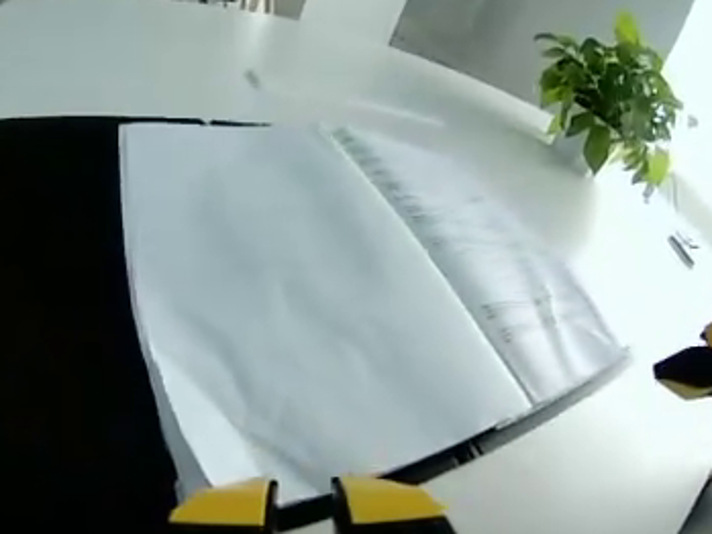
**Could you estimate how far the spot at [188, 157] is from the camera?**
28.4 centimetres.

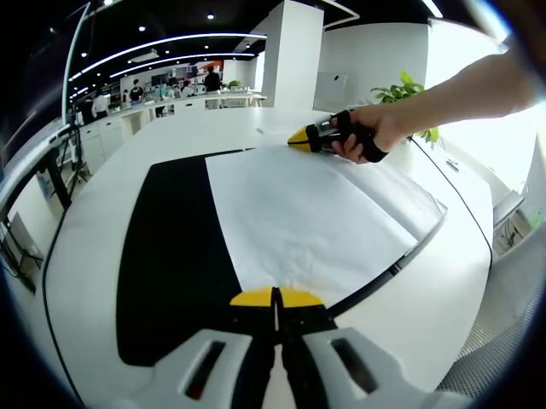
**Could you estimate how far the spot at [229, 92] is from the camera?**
368.5 centimetres.

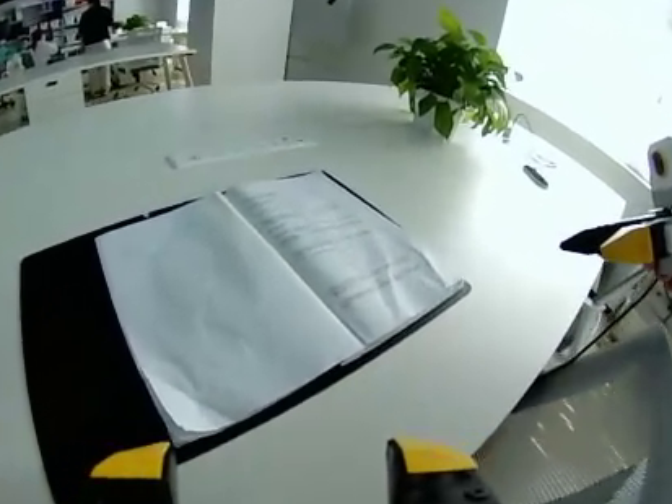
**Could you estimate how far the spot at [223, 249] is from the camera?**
37.3 centimetres.

